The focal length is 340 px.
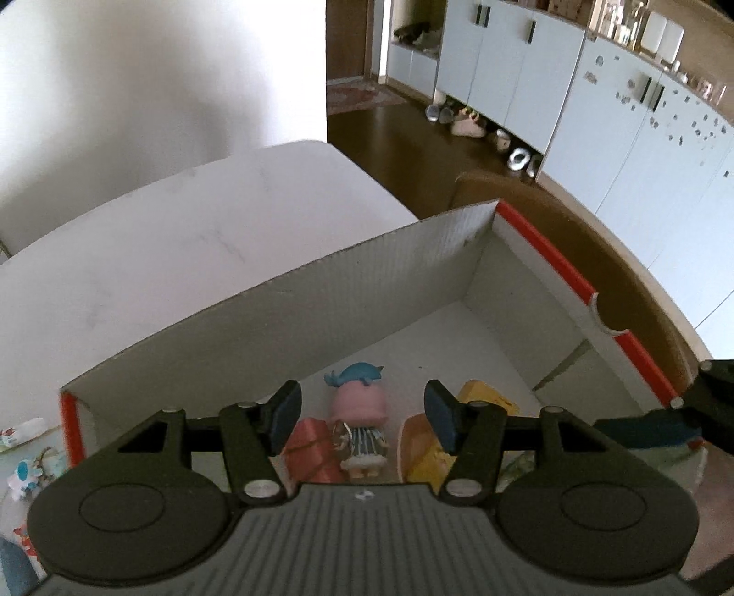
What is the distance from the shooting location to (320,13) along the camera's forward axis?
760mm

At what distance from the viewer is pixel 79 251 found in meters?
0.309

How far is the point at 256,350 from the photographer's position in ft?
0.627

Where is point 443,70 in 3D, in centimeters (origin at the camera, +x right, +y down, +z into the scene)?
(53.7, -156.0, 185.7)

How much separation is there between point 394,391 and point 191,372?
13.9cm

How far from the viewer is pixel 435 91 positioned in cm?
202.8

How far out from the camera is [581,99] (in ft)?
3.835

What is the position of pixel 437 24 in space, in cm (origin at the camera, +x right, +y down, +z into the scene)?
(56.1, -212.2, 190.6)

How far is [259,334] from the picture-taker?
0.601 ft

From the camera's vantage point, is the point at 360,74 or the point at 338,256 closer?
the point at 338,256

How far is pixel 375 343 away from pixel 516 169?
188.8 cm

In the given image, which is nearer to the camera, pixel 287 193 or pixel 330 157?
pixel 287 193

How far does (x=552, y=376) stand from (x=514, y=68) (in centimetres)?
191.0

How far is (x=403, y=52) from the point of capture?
2.085 metres

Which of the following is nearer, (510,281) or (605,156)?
(510,281)

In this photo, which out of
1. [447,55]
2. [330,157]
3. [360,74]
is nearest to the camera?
[330,157]

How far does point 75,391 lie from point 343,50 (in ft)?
9.633

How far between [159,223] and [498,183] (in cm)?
39.4

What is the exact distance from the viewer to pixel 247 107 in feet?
3.003

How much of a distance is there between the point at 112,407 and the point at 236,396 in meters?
0.088

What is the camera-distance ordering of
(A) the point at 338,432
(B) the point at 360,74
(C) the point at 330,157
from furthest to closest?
(B) the point at 360,74 → (C) the point at 330,157 → (A) the point at 338,432

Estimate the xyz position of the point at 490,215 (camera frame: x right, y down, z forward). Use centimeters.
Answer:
(8.4, -5.9, 21.1)

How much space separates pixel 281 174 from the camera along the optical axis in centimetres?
38.7
